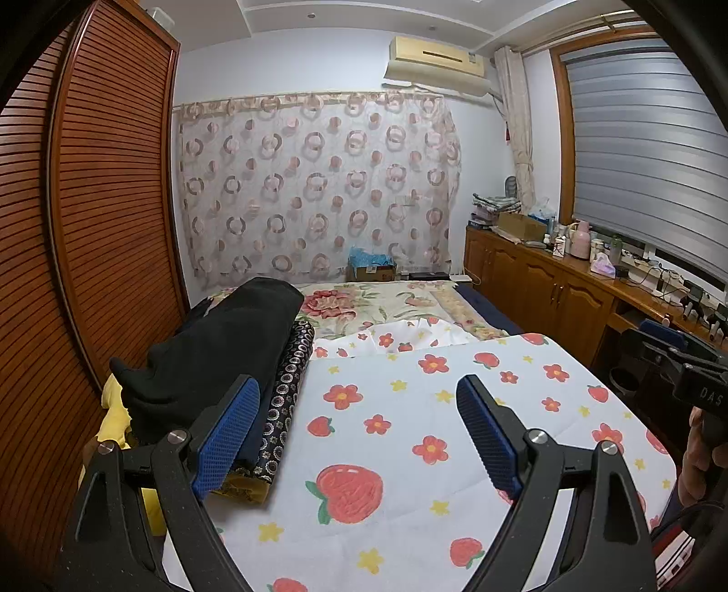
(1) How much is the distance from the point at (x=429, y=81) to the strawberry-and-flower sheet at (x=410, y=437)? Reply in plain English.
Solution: A straight line from the point at (x=429, y=81) to the strawberry-and-flower sheet at (x=410, y=437) would be 2.32 meters long.
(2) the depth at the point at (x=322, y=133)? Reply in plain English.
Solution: Relative to the camera, the point at (x=322, y=133) sits at a depth of 1.73 meters.
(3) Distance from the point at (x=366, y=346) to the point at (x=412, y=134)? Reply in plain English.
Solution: The distance separating the point at (x=412, y=134) and the point at (x=366, y=346) is roughly 1.75 meters.
